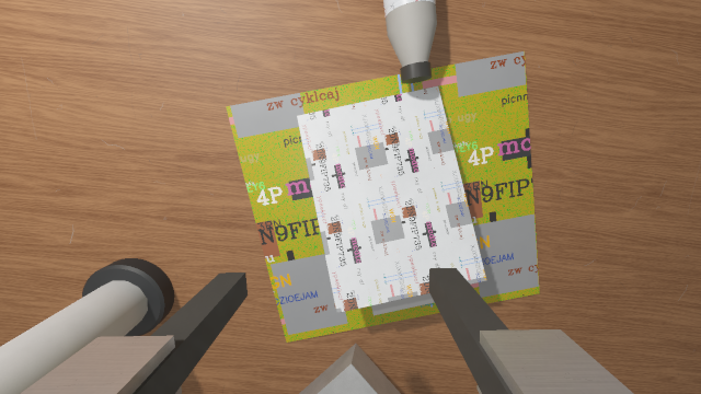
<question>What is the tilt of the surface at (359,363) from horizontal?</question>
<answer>roughly 89°</answer>
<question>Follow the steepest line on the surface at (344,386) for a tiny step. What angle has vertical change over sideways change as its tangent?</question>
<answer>roughly 15°</answer>
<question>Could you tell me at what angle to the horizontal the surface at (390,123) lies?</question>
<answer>roughly 16°</answer>
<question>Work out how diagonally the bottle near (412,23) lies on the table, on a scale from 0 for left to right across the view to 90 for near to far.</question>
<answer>roughly 82°</answer>
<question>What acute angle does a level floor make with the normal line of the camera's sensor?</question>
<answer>roughly 79°</answer>
